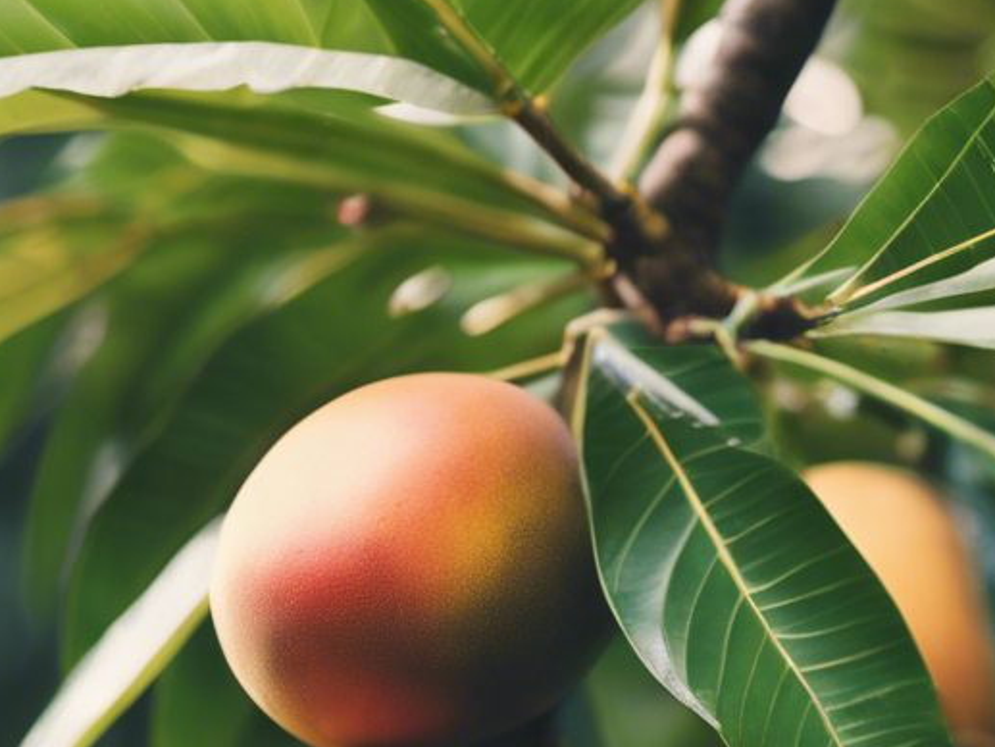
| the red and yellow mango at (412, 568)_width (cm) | 7.4 |
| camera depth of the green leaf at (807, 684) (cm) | 29.7 |
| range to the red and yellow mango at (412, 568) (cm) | 31.9 |
